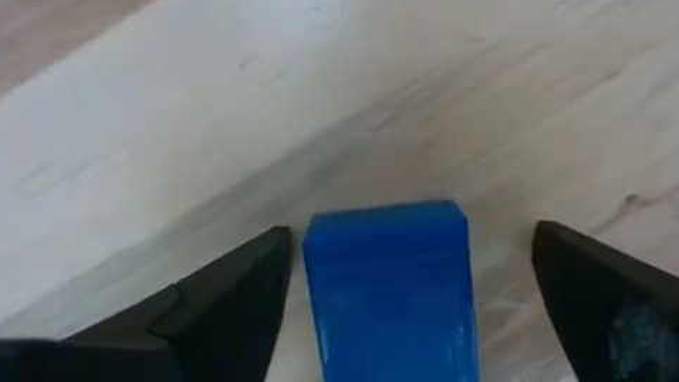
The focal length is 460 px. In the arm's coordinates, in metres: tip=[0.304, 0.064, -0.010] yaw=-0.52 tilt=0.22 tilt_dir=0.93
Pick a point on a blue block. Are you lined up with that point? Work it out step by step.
Blue block: pixel (387, 254)
Where the gripper would land: (417, 245)
Error right in the picture ≈ -0.009 m
Error up in the picture ≈ 0.003 m
Picture right, in the arm's axes = (cos(yaw), sin(yaw)) = (cos(-0.52), sin(-0.52)) = (0.868, -0.497)
Picture up, in the arm's axes = (-sin(yaw), cos(yaw)) = (0.497, 0.868)
Move = error right × picture right + error up × picture up = -0.009 × (0.868, -0.497) + 0.003 × (0.497, 0.868) = (-0.006, 0.007) m
New position = tip + move = (0.304, 0.064) + (-0.006, 0.007) = (0.298, 0.071) m
Distance to move = √((-0.006)² + 0.007²) = 0.009 m
Lined up (within 0.02 m)? 0.009 < 0.02, so yes
